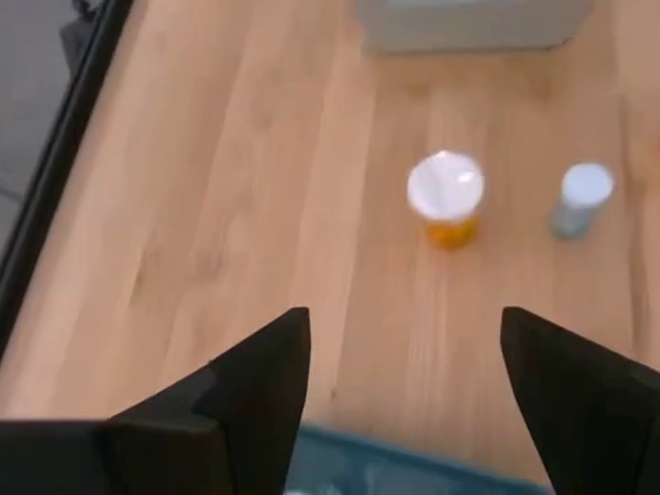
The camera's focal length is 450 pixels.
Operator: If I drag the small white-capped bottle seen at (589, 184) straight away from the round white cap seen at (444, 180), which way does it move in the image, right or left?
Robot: Right
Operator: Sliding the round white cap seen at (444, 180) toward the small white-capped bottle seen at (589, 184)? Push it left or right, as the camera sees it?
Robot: Right
